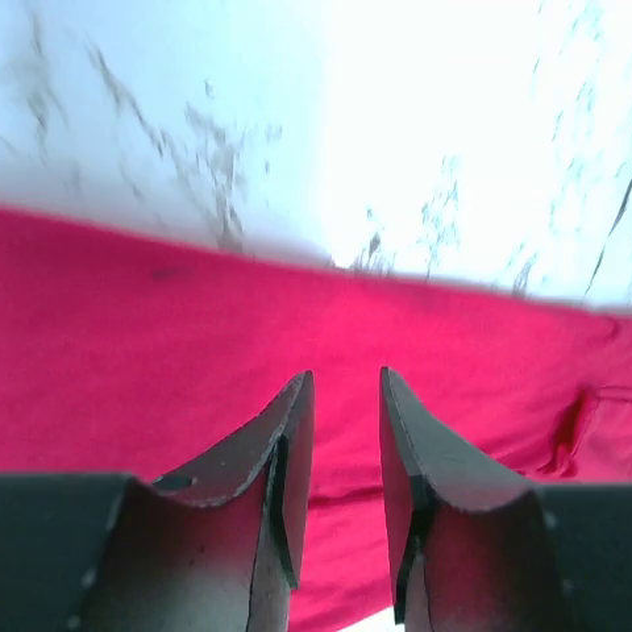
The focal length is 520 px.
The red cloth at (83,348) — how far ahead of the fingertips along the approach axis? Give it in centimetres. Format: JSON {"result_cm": 1.5}
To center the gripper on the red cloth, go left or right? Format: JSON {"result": "left"}
